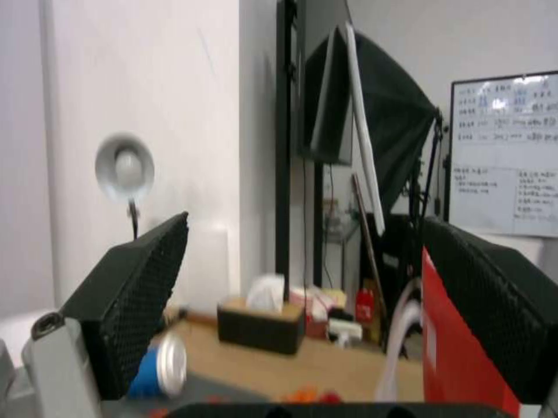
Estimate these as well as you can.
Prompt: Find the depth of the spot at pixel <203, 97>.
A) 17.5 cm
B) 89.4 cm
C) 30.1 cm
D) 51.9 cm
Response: B

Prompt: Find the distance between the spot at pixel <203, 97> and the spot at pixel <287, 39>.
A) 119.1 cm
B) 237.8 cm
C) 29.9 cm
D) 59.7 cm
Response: C

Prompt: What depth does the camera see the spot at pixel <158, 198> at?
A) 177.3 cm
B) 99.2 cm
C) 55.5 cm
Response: B

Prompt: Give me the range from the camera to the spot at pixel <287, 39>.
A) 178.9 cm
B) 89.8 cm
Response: B

